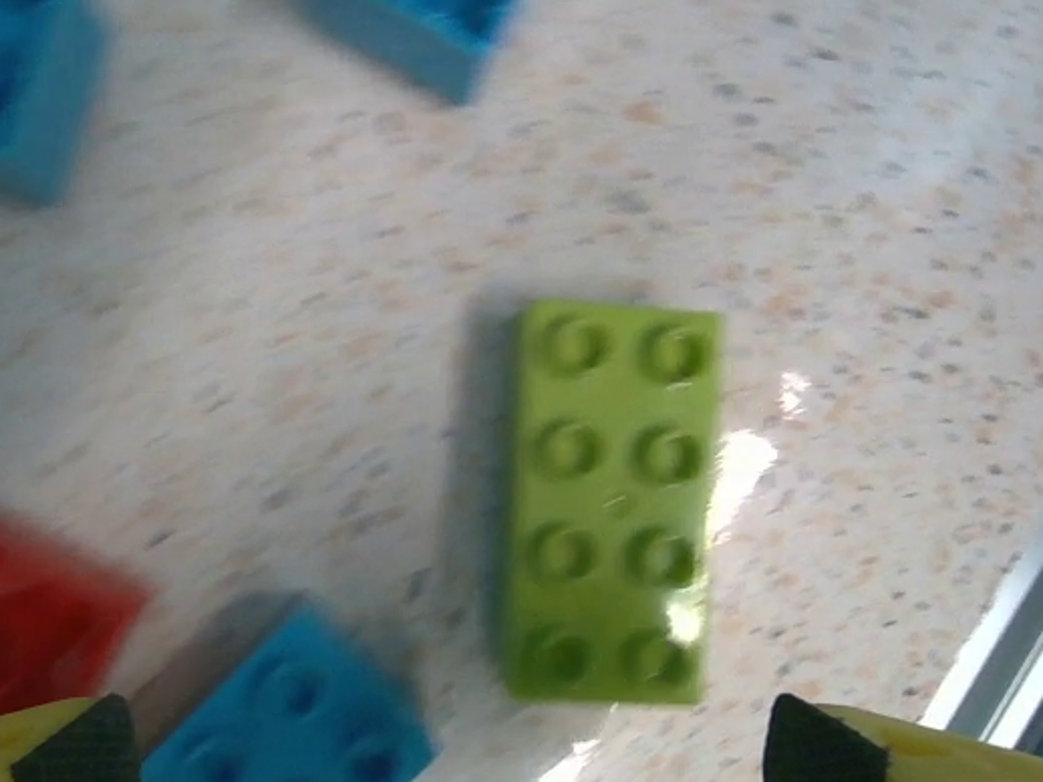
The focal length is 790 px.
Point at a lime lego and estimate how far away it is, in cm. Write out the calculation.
Location: (613, 500)
Opposite edges: (593, 702), (619, 304)
Size in pixels = √((619 − 593)² + (702 − 304)²) = 399 px
True size ≈ 6.3 cm
Depth = focal length × true size / size in pixels = 790 × 6.3 / 399 = 12.5 cm
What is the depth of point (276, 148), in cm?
13.7
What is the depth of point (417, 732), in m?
0.122
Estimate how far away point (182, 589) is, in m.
0.136
